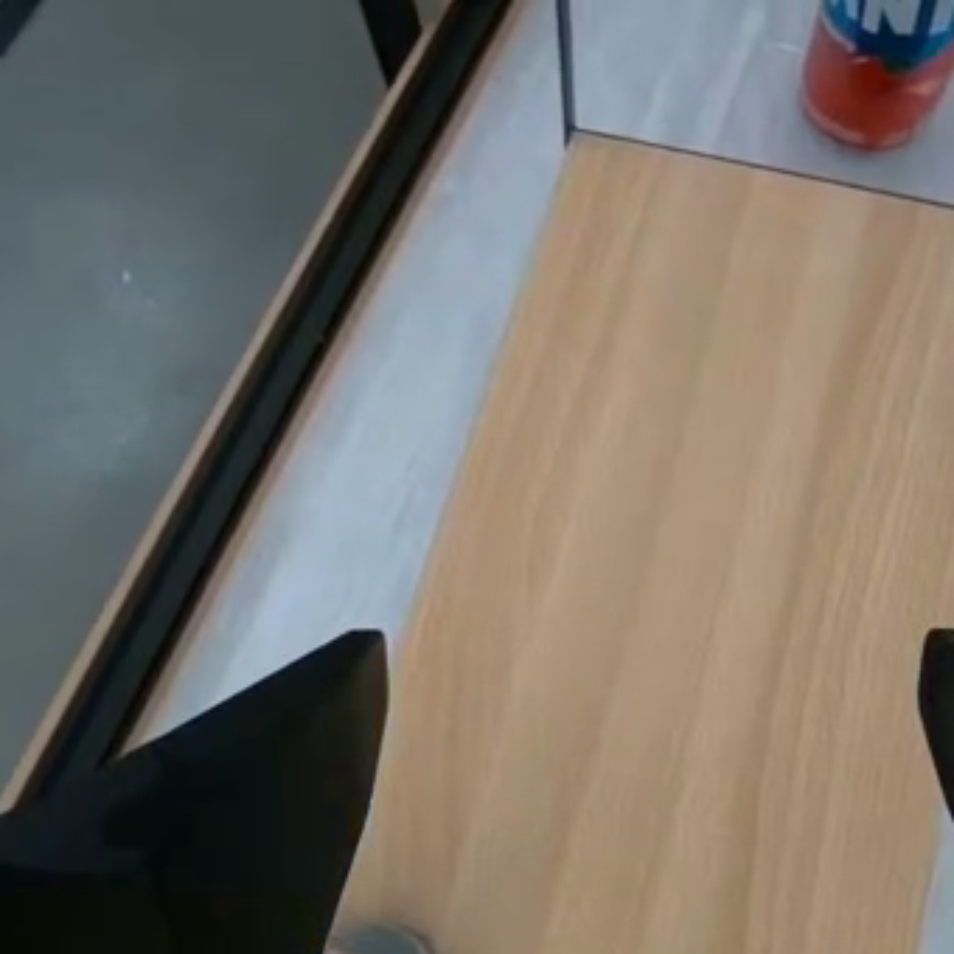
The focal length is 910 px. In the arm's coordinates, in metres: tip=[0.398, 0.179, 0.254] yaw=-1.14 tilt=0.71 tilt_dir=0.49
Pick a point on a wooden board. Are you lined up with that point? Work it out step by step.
Wooden board: pixel (655, 806)
Where the gripper would land if it went straight down: (628, 785)
Offset right in the picture ≈ 0.009 m
Offset up in the picture ≈ -0.007 m
Picture right, in the arm's axes = (cos(yaw), sin(yaw)) = (cos(-1.14), sin(-1.14)) = (0.418, -0.909)
Picture up, in the arm's axes = (-sin(yaw), cos(yaw)) = (0.909, 0.418)
Move = offset right × picture right + offset up × picture up = 0.009 × (0.418, -0.909) + (-0.007) × (0.909, 0.418) = (-0.003, -0.011) m
New position = tip + move = (0.398, 0.179) + (-0.003, -0.011) = (0.395, 0.168) m
Length of the move = √((-0.003)² + (-0.011)²) = 0.011 m
Lined up (within 0.02 m)? 0.011 < 0.02, so yes
